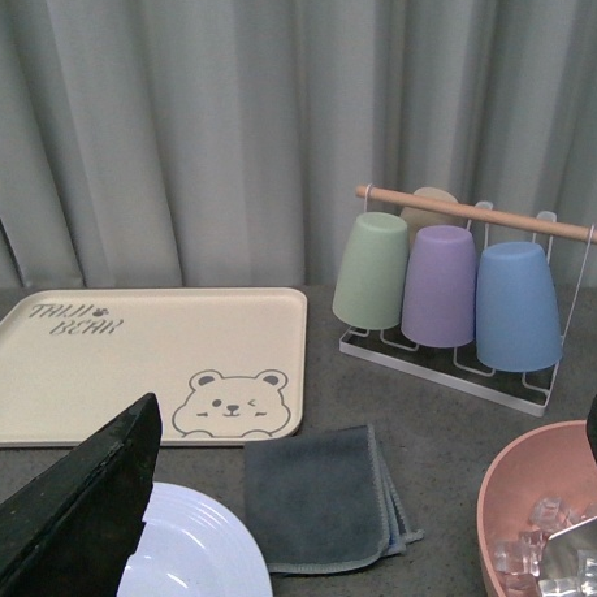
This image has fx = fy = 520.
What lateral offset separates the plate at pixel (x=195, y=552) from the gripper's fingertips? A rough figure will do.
4 inches to the left

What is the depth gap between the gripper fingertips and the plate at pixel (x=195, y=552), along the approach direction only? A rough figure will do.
about 6 inches

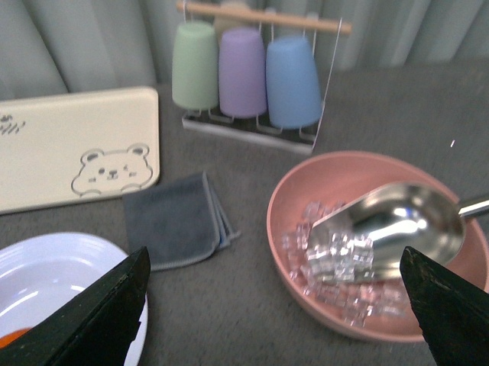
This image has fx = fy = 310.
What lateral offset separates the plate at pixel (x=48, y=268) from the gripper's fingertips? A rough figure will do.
9 inches to the left

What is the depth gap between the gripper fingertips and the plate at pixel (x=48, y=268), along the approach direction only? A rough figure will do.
about 7 inches

